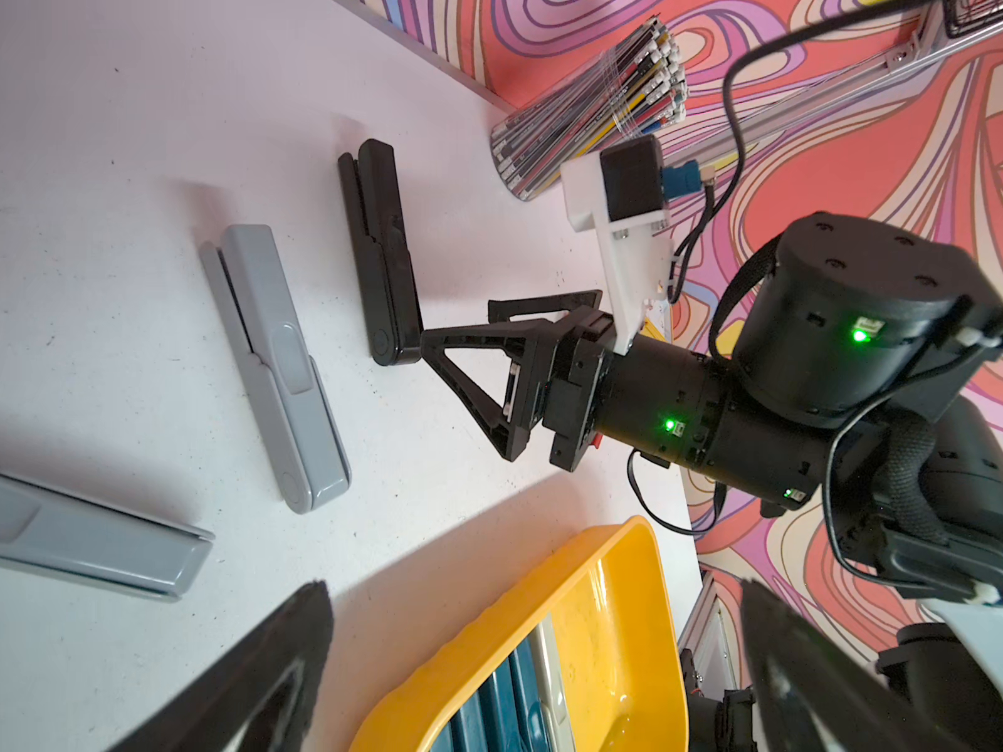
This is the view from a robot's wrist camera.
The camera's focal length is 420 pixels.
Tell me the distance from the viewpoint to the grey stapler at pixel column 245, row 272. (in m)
0.21 metres

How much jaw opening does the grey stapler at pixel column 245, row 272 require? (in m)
0.04 metres

